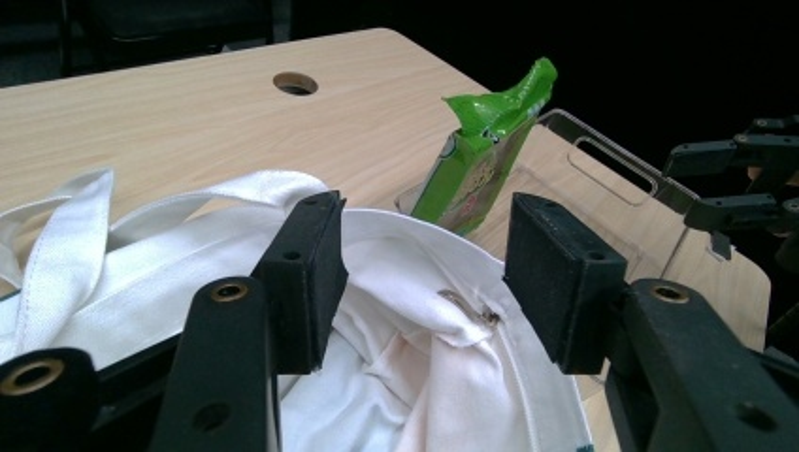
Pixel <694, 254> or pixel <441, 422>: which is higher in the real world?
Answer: pixel <441, 422>
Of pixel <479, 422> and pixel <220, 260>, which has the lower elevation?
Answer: pixel <479, 422>
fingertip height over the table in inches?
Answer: 6.3 inches
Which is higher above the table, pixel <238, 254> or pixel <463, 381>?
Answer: pixel <238, 254>
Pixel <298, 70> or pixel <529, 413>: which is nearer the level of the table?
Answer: pixel <298, 70>
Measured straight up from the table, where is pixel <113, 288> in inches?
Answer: 3.3 inches
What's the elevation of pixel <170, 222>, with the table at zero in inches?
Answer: 3.2 inches
